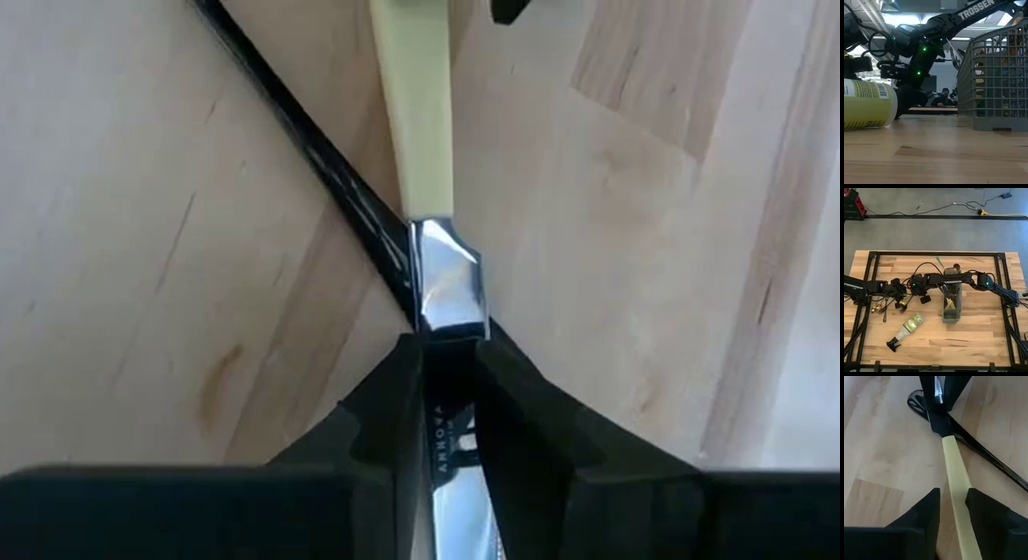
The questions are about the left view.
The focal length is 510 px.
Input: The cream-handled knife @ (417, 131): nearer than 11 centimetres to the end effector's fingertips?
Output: Yep
